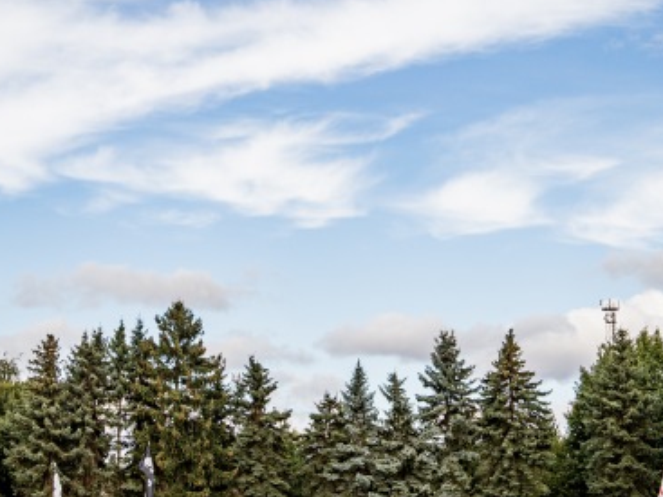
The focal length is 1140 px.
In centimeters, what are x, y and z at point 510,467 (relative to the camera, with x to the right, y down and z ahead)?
(1227, 1500, 7761)

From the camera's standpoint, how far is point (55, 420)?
77.8 metres

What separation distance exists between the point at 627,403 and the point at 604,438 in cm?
281

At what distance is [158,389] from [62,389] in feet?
21.0

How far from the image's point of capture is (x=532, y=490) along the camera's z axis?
77362 millimetres

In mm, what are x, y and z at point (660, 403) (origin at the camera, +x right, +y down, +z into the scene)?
(22574, 10660, 77423)

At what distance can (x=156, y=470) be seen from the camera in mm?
77078

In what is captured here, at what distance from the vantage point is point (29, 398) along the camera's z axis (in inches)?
3108

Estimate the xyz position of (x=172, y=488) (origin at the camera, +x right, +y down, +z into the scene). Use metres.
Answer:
(-10.57, 15.99, 76.05)

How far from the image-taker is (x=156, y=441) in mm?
78092

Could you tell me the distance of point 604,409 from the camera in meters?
77.0

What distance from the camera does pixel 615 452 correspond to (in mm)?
75080

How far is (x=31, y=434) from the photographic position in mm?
77322

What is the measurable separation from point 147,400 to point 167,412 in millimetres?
2396

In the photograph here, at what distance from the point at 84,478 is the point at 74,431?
3.29m

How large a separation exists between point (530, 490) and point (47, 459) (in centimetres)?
3286

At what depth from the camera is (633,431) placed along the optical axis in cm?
7626

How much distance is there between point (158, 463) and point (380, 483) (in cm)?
1525
